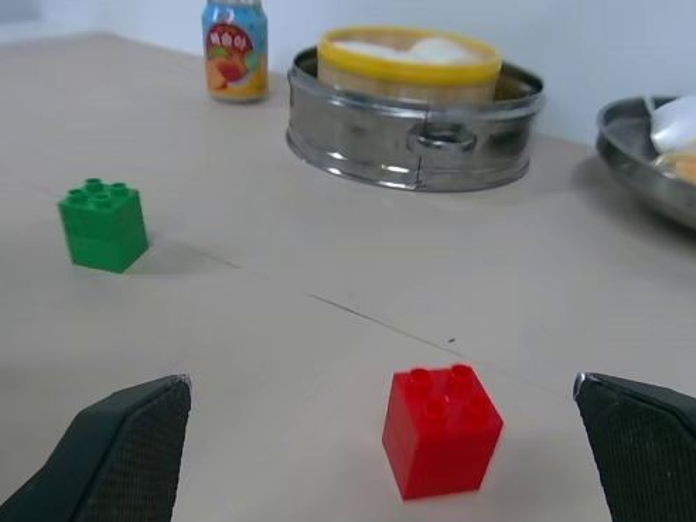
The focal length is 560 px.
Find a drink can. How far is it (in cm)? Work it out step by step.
Location: (236, 50)
Edges: (204, 50), (266, 50)
Apparent size = 266 − 204 = 62 px
Actual size ≈ 5.9 cm
Distance = focal length × actual size / apparent size = 560 × 5.9 / 62 = 53.3 cm
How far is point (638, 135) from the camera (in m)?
0.412
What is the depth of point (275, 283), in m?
0.292
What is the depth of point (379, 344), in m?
0.254
